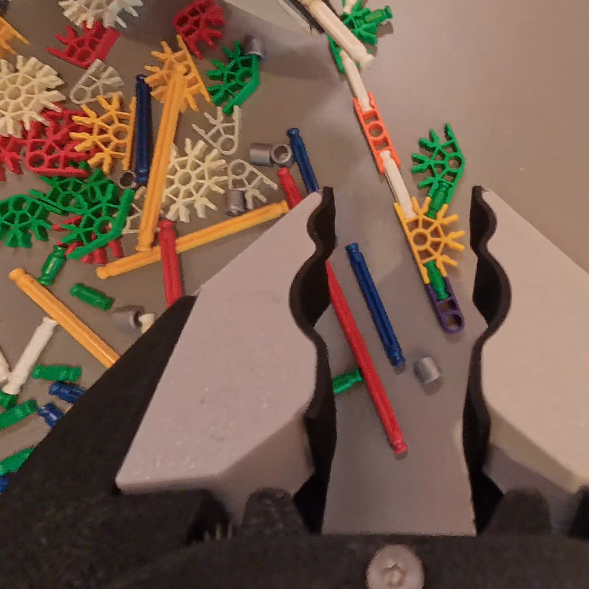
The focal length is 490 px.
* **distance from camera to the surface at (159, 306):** 23.3 cm
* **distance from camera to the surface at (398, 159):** 20.6 cm
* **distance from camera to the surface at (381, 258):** 21.1 cm
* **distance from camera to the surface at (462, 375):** 19.8 cm
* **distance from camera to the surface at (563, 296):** 8.4 cm
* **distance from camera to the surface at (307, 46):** 22.6 cm
